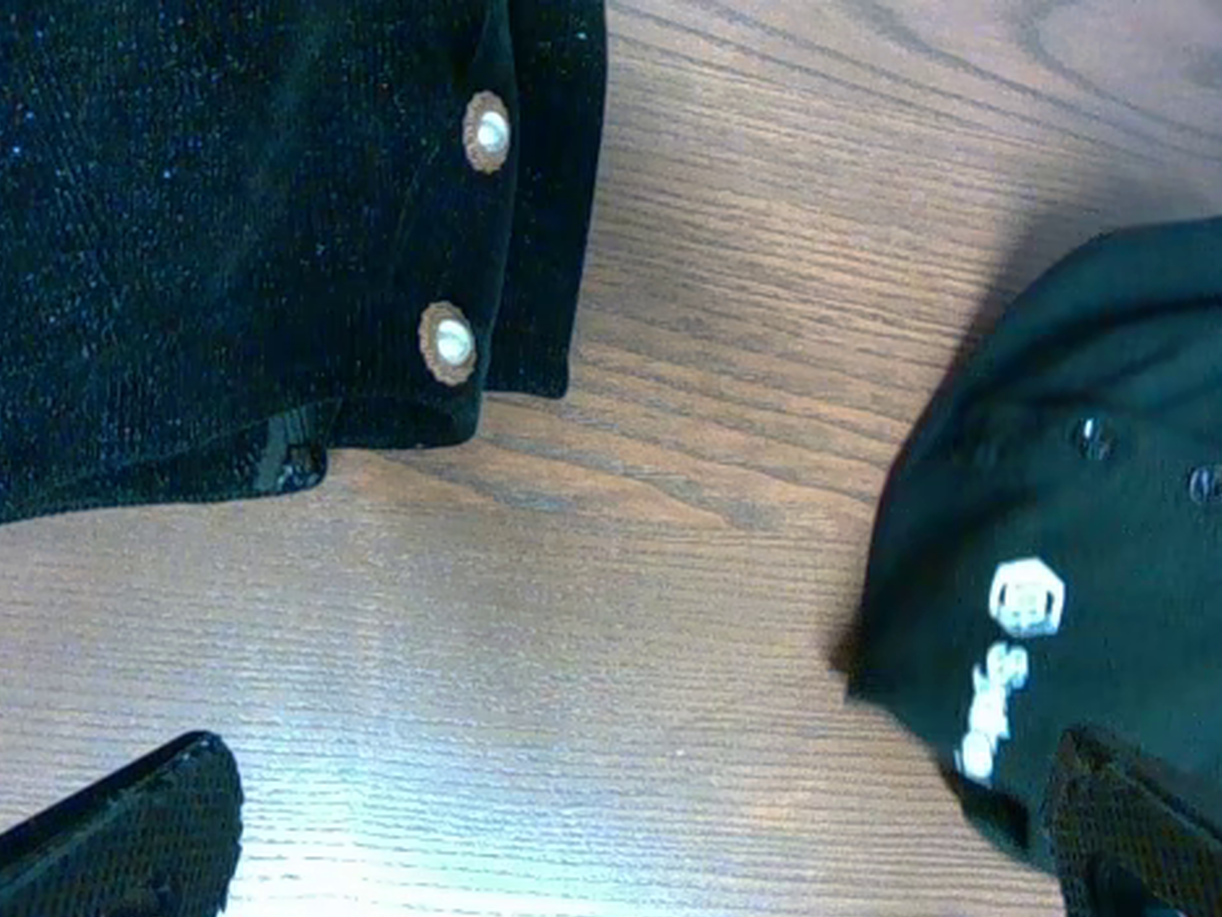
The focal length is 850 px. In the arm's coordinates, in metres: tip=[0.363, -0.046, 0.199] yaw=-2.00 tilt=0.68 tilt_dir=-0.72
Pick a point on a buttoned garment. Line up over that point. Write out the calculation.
Buttoned garment: at (126, 236)
Going straight down, the gripper lands at: (481, 676)
Gap right in the image ≈ -0.114 m
Gap up in the image ≈ 0.128 m
Image right, in the arm's axes = (cos(yaw), sin(yaw)) = (cos(-2.00), sin(-2.00)) = (-0.416, -0.909)
Image up, in the arm's axes = (-sin(yaw), cos(yaw)) = (0.909, -0.416)
Move = gap right × image right + gap up × image up = -0.114 × (-0.416, -0.909) + 0.128 × (0.909, -0.416) = (0.164, 0.050) m
Target = tip + move = (0.363, -0.046) + (0.164, 0.050) = (0.527, 0.004) m
Distance to move = √(0.164² + 0.050²) = 0.171 m
Lined up before the move (within 0.02 m)? 0.171 ≥ 0.02, so no
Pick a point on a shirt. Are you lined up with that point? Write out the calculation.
Shirt: at (1197, 523)
Going straight down, the gripper lands at: (481, 676)
Gap right in the image ≈ 0.234 m
Gap up in the image ≈ 0.054 m
Image right, in the arm's axes = (cos(yaw), sin(yaw)) = (cos(-2.00), sin(-2.00)) = (-0.416, -0.909)
Image up, in the arm's axes = (-sin(yaw), cos(yaw)) = (0.909, -0.416)
Move = gap right × image right + gap up × image up = 0.234 × (-0.416, -0.909) + 0.054 × (0.909, -0.416) = (-0.048, -0.235) m
Target = tip + move = (0.363, -0.046) + (-0.048, -0.235) = (0.315, -0.281) m
Distance to move = √((-0.048)² + (-0.235)²) = 0.240 m
Lined up (within 0.02 m)? 0.240 ≥ 0.02, so no
